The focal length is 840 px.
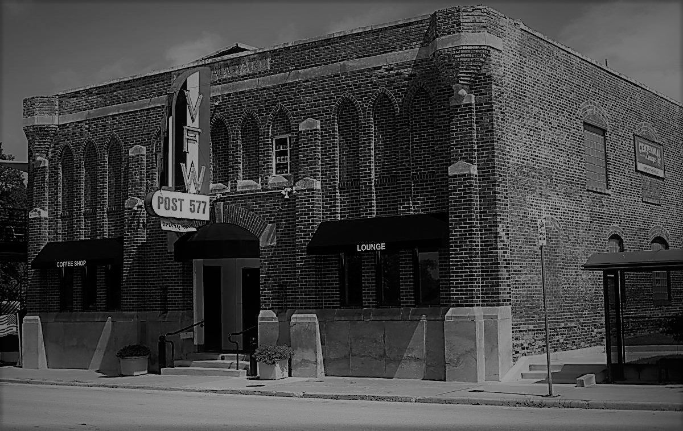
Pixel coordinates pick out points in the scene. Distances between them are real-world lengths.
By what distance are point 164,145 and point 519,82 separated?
1064 centimetres

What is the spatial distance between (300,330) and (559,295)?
22.8 ft

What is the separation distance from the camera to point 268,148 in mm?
24172

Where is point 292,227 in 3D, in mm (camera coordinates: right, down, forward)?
(-1366, 340, 23281)

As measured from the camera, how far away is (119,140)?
27609 mm

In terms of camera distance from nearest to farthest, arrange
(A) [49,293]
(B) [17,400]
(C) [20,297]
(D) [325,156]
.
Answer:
1. (B) [17,400]
2. (D) [325,156]
3. (A) [49,293]
4. (C) [20,297]

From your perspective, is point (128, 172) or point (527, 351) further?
point (128, 172)

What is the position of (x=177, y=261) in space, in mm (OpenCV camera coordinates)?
(-4958, 1401, 25328)

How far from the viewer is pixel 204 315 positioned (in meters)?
26.0

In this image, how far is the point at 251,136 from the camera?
975 inches

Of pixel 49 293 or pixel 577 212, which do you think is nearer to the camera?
pixel 577 212

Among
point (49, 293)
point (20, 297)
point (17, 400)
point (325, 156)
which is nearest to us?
point (17, 400)

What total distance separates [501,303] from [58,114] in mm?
17542

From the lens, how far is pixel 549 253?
2208 centimetres

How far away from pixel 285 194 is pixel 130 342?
24.6 feet

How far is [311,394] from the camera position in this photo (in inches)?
750

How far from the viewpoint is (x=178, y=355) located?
25703 millimetres

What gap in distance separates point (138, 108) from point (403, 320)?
1175cm

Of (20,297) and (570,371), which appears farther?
(20,297)

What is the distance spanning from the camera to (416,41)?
21.7 meters

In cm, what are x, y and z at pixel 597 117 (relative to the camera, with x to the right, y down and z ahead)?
(765, -293, 2502)

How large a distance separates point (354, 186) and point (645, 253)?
7862 millimetres

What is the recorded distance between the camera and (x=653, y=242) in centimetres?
2767
